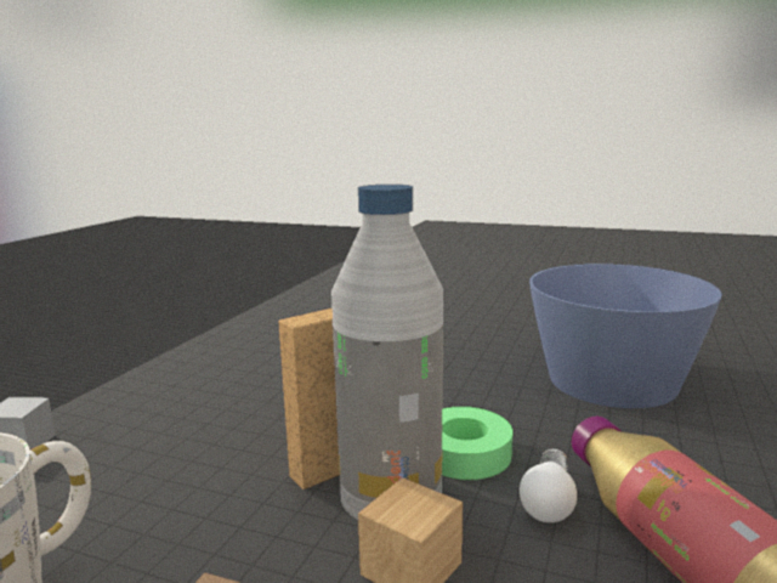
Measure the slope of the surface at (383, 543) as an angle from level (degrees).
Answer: 90 deg
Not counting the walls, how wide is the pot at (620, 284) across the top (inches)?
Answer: 5.7 in
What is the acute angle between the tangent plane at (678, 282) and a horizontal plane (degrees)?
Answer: 79 deg
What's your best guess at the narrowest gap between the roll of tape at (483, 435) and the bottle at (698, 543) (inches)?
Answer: 1.5 in
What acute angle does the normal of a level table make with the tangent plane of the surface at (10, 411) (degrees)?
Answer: 89 deg
